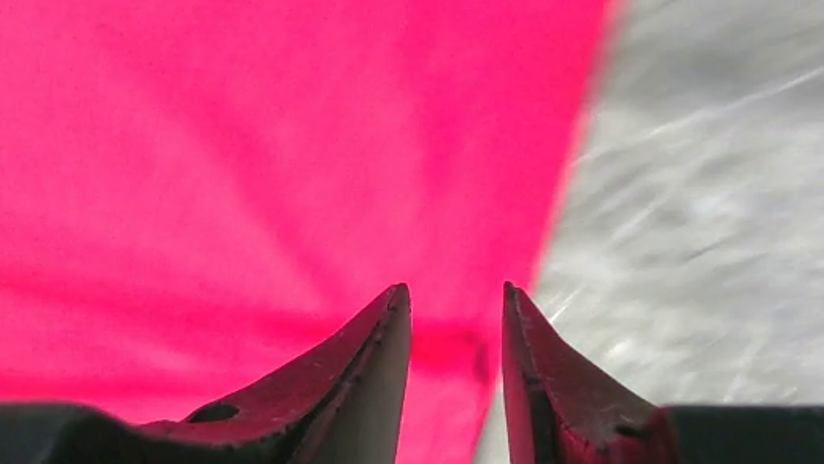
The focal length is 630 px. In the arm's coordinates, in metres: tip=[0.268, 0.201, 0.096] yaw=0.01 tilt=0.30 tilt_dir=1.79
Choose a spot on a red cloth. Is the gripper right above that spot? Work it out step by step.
Red cloth: pixel (270, 85)
Going straight down, the gripper lands at: (478, 146)
Gap right in the image ≈ -0.069 m
Gap up in the image ≈ 0.023 m
Image right, in the arm's axes = (cos(yaw), sin(yaw)) = (cos(0.01), sin(0.01)) = (1.000, 0.010)
Image up, in the arm's axes = (-sin(yaw), cos(yaw)) = (-0.010, 1.000)
Move = gap right × image right + gap up × image up = -0.069 × (1.000, 0.010) + 0.023 × (-0.010, 1.000) = (-0.069, 0.022) m
Goal = tip + move = (0.268, 0.201) + (-0.069, 0.022) = (0.199, 0.223) m
Length of the move = √((-0.069)² + 0.022²) = 0.072 m
Lined up (within 0.02 m)? 0.072 ≥ 0.02, so no
